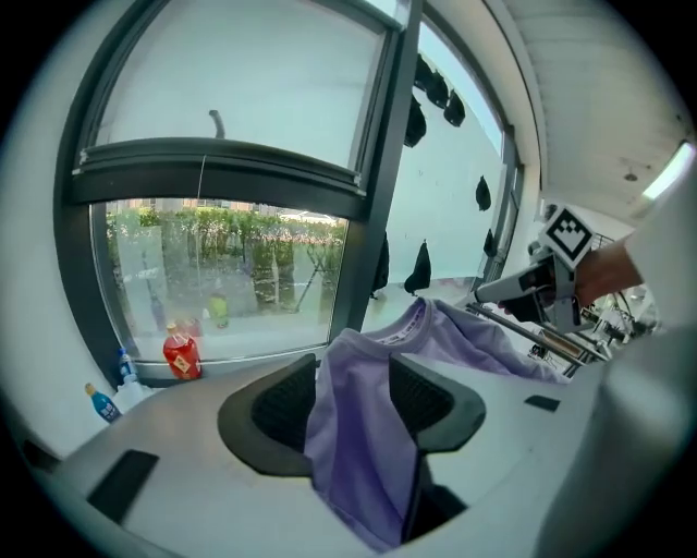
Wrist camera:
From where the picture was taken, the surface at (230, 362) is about 491 millimeters away.
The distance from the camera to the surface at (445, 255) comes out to 1000 millimeters.
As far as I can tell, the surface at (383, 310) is 887 millimeters from the camera.
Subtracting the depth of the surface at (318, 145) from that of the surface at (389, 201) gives 103 millimeters.
